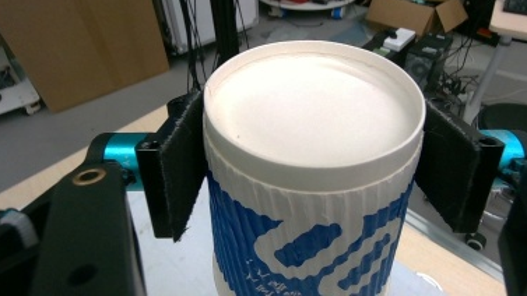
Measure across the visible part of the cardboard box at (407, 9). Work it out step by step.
Actual span ≈ 68.0 cm
Edge pixels: (372, 2), (462, 21)
Apparent span = √((462 - 372)² + (21 - 2)²) = 92 px
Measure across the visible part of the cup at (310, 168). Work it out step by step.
Actual span ≈ 5.2 cm
Edge pixels: (210, 168), (414, 168)
Apparent span = 414 - 210 = 204 px
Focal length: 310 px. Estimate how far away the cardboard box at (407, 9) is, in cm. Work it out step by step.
Depth = focal length × actual span / apparent span = 310 × 68.0 / 92 = 229.1 cm
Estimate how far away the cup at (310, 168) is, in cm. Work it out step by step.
Depth = focal length × actual span / apparent span = 310 × 5.2 / 204 = 7.9 cm
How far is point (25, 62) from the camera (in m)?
1.546
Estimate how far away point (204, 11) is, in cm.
199.2
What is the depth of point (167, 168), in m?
0.073
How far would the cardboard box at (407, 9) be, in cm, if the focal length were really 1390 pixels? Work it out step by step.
Depth = focal length × actual span / apparent span = 1390 × 68.0 / 92 = 1027.4 cm
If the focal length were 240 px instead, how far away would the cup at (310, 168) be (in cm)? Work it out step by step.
Depth = focal length × actual span / apparent span = 240 × 5.2 / 204 = 6.1 cm
